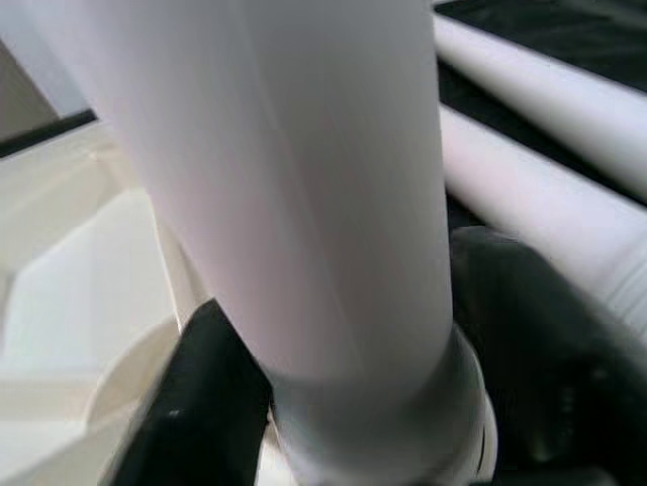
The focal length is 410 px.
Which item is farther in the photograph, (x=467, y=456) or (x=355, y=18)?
(x=467, y=456)

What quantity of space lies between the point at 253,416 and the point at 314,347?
17 mm

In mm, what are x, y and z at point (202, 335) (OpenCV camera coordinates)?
(-20, 16, 66)

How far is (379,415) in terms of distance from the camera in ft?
0.207

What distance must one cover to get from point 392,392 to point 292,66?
0.047 m

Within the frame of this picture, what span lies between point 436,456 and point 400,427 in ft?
0.037

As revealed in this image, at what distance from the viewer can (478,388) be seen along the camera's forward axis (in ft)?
0.247

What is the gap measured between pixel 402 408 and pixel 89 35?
0.208 feet

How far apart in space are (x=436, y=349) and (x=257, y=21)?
0.163 ft

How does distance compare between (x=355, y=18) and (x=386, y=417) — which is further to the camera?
(x=386, y=417)

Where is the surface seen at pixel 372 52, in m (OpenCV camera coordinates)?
(0.005, -0.021, 0.045)

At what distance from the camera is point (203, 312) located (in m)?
0.072

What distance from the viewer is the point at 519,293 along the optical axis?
0.204 feet

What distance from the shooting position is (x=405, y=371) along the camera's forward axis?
2.34 inches

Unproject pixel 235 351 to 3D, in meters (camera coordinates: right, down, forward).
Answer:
(-0.014, 0.018, 0.064)

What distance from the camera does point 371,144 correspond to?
0.049 metres

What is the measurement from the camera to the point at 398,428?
0.215ft

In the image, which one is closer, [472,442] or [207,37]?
[207,37]

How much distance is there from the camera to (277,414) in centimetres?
7.3

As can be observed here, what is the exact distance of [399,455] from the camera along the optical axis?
69 mm
